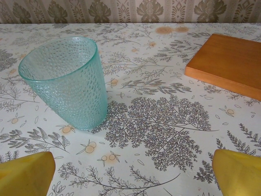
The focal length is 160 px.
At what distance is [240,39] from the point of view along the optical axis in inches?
11.03

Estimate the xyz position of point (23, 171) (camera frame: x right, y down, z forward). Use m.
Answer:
(-0.047, 0.032, 0.069)

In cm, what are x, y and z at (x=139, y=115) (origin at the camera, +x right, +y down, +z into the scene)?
(1.1, 2.4, 21.6)

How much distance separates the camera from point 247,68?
0.23 metres

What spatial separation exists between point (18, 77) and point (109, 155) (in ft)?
0.85

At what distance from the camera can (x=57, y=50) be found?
183 mm

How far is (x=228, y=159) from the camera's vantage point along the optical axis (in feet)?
0.26

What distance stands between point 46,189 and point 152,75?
22.0 centimetres

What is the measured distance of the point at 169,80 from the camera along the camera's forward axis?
0.26 m

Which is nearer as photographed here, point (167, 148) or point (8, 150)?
point (167, 148)

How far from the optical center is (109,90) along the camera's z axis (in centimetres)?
25.6

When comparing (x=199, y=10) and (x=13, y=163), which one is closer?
(x=13, y=163)

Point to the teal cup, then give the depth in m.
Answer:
(66,81), 0.134 m

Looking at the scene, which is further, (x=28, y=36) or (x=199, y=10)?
(x=28, y=36)

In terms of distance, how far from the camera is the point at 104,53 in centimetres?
33.6

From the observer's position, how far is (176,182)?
0.16 m

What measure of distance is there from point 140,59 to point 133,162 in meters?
0.20
